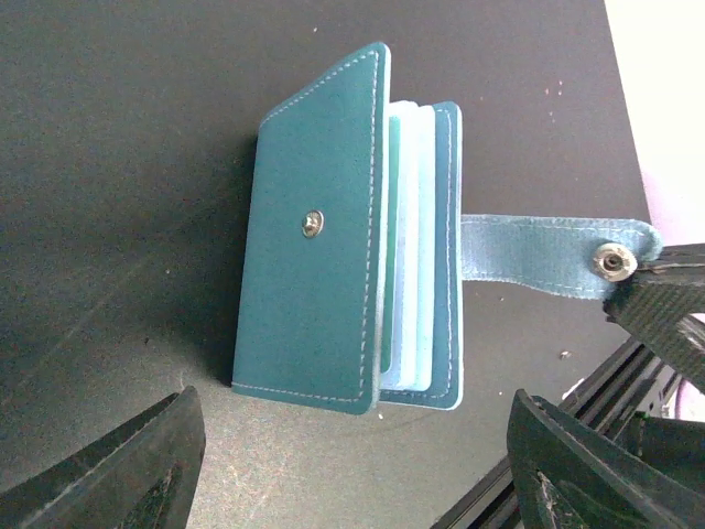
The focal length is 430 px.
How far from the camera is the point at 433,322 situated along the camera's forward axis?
0.13 meters

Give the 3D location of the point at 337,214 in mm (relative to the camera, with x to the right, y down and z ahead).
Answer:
(-4, -15, 118)

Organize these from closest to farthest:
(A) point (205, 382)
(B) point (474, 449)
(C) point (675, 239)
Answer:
(A) point (205, 382) < (B) point (474, 449) < (C) point (675, 239)

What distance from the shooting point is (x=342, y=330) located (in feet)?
0.37

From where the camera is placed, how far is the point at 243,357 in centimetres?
14.7

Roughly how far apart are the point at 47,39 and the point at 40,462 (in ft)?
0.41

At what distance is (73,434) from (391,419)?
13.1 cm

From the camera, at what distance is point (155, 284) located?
143 mm

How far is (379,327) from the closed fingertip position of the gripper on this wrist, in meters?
0.02

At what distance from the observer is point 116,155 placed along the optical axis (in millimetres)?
140

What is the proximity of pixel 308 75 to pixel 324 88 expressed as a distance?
7.7 cm

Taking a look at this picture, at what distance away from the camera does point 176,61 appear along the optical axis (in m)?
0.16

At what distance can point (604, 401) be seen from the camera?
1.243 ft

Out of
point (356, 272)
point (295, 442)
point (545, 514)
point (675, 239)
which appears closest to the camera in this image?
point (545, 514)

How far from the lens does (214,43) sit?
0.554 ft

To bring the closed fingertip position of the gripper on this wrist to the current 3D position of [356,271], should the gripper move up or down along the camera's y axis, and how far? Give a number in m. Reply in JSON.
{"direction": "up", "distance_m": 0.032}

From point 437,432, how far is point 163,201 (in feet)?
0.57

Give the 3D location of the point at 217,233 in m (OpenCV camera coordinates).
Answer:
(-0.050, -0.013, 0.160)

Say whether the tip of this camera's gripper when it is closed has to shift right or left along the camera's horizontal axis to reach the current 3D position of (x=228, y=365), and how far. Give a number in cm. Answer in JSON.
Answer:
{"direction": "left", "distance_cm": 4.6}

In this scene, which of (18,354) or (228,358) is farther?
(228,358)

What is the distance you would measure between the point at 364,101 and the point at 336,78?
1.8 centimetres

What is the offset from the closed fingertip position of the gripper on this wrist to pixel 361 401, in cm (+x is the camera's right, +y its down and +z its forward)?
(0.1, -0.1, 0.8)

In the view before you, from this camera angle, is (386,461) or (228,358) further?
(386,461)

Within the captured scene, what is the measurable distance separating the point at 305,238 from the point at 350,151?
29mm

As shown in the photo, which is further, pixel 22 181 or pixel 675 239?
pixel 675 239

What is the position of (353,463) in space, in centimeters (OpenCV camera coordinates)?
(0.0, 8.5, 18.7)

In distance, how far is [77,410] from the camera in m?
0.12
